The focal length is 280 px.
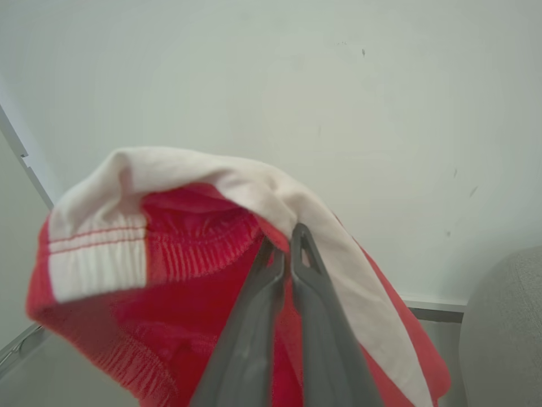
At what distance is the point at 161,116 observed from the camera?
2.094 ft

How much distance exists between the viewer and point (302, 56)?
1.527 ft

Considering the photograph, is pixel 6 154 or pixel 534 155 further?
pixel 6 154

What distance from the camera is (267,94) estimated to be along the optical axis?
520mm

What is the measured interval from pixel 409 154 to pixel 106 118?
2.255 ft

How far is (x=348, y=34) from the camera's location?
1.393 ft

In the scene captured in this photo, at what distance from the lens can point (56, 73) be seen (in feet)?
2.281

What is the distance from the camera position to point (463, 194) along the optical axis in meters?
0.454

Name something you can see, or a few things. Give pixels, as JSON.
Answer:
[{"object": "white band", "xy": [208, 170]}]

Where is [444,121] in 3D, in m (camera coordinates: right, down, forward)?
(0.277, -0.132, 0.421)

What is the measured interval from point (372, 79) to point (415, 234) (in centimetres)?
30.0

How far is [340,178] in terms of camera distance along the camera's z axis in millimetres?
534

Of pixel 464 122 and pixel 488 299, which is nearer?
pixel 488 299

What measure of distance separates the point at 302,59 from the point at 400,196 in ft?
0.976

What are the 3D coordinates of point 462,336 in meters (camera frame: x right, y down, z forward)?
(0.314, 0.217, 0.402)

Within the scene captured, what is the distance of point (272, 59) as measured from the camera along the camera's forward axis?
0.488 metres

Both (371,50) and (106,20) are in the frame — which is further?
(106,20)

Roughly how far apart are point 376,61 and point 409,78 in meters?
0.057
